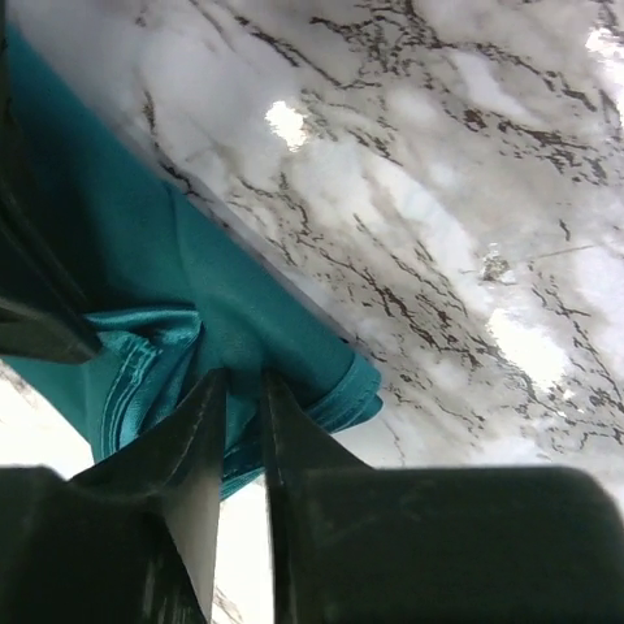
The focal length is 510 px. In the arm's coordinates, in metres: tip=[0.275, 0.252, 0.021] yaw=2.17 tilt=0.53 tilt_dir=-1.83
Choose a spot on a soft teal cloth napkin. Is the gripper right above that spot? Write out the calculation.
Soft teal cloth napkin: at (186, 306)
Where the gripper would land: (242, 382)
Gap right in the picture: about -0.018 m
Gap up in the picture: about 0.020 m
Picture right, in the arm's axes = (cos(yaw), sin(yaw)) = (cos(2.17), sin(2.17)) = (-0.564, 0.826)
Picture up, in the arm's axes = (-sin(yaw), cos(yaw)) = (-0.826, -0.564)
Move = gap right * picture right + gap up * picture up = -0.018 * (-0.564, 0.826) + 0.020 * (-0.826, -0.564) = (-0.006, -0.026) m
Target = tip + move = (0.275, 0.252) + (-0.006, -0.026) = (0.269, 0.226) m
Length of the move = sqrt((-0.006)^2 + (-0.026)^2) = 0.027 m
Lined up (within 0.02 m)? 0.027 >= 0.02, so no
